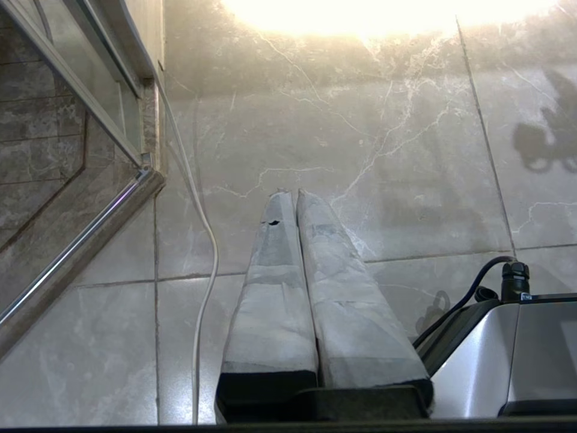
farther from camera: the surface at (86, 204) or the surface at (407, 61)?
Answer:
the surface at (407, 61)
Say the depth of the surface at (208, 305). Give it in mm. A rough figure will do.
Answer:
about 598 millimeters
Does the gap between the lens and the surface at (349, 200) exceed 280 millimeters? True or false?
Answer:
true
